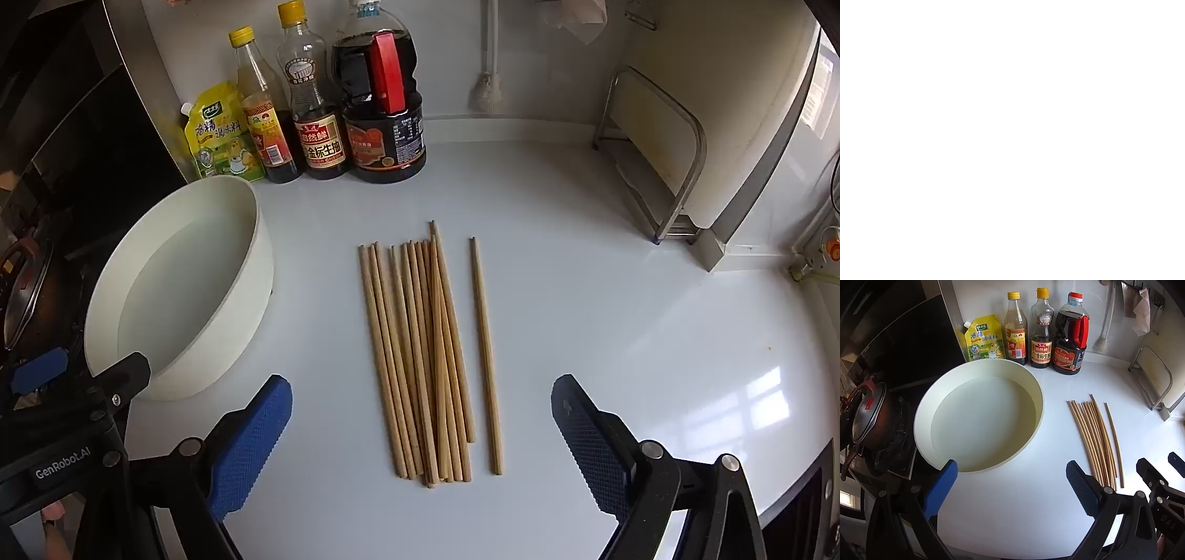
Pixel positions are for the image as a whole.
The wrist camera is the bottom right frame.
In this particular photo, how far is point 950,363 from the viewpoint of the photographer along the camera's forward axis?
393mm

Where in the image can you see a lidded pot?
(869, 417)

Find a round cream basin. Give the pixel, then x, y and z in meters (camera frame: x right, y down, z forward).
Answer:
(990, 399), at (-0.054, -0.052, 0.328)

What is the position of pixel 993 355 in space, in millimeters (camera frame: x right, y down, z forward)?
(-63, -216, 415)

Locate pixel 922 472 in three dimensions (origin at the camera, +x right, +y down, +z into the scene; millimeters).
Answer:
(-227, 130, 267)

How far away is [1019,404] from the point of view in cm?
31.4

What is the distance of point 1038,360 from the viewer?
384mm

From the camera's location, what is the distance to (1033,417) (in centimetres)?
29.4

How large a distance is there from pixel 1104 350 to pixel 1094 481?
20.07 inches

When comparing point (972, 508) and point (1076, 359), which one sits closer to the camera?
point (972, 508)

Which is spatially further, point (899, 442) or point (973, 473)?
point (899, 442)

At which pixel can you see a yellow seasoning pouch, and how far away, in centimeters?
(985,339), 38.3 centimeters

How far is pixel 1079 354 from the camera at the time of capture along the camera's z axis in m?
0.317

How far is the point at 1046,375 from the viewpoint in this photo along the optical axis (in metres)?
0.394

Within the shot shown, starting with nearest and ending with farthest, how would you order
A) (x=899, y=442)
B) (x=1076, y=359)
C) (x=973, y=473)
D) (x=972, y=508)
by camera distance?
(x=973, y=473), (x=972, y=508), (x=899, y=442), (x=1076, y=359)

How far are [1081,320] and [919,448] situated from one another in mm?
463

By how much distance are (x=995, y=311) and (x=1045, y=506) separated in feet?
1.712

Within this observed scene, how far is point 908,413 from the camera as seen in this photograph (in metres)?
0.313

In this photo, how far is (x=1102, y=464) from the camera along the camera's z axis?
23.8 centimetres

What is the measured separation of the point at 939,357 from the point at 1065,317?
39.6 cm
